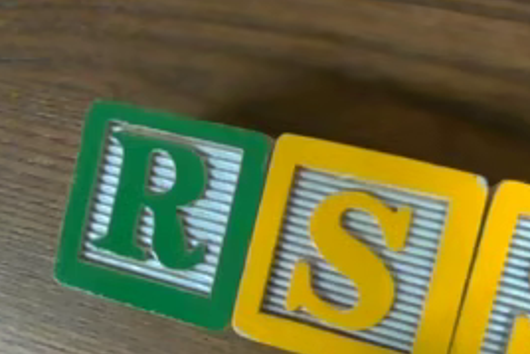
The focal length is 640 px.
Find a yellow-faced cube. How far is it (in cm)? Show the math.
Location: (370, 214)
Edge pixels: (253, 232), (464, 285)
Span in the image = sqrt((464 - 253)^2 + (285 - 232)^2) = 218 px
True span: about 3.0 cm
Distance from the camera = focal length * true span / span in the image = 640 * 3.0 / 218 = 8.8 cm
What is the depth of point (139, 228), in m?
0.10
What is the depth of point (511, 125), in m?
0.12
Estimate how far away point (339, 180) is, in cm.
9.1
